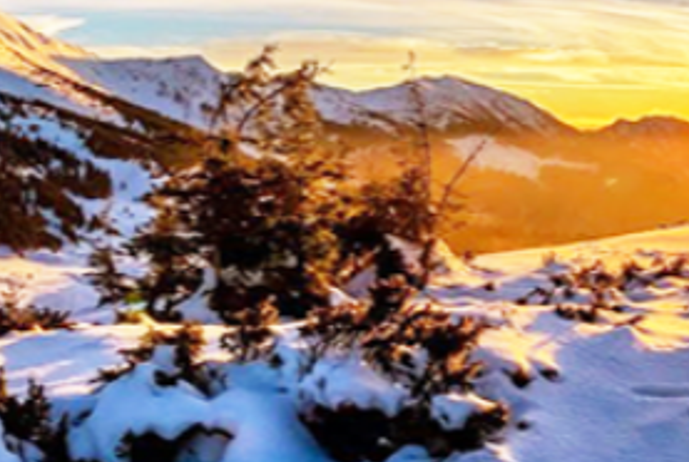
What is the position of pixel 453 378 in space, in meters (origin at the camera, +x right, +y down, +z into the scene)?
(0.70, 0.91, 5.22)

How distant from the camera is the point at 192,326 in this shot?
6.08 meters

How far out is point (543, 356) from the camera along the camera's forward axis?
6264mm

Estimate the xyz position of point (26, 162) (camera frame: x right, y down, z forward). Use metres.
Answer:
(-11.56, -2.69, 35.12)

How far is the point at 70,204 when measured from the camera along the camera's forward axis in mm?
30851

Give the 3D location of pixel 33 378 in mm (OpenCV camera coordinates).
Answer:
(-1966, 961, 6228)

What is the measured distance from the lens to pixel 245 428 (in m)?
5.18

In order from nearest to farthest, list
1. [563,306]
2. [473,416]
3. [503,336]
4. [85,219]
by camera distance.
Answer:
[473,416] < [503,336] < [563,306] < [85,219]

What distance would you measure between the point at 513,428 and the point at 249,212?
3.71m

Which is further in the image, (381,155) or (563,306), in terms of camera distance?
(381,155)

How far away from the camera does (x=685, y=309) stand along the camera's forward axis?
27.9 feet

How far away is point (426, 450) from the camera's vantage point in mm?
4954

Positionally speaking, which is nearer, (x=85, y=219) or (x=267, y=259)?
(x=267, y=259)

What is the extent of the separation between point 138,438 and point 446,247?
25.5 ft

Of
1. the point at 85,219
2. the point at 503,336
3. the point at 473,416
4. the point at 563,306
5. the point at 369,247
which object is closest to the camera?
the point at 473,416

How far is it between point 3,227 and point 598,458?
23.7 m

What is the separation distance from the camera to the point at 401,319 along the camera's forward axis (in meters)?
5.68

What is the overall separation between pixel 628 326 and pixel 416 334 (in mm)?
2620

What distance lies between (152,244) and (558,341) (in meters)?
4.01

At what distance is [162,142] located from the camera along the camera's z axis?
8.66m

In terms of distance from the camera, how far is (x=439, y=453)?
16.2 feet

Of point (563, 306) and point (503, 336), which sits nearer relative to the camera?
point (503, 336)

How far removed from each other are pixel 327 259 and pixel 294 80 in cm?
195
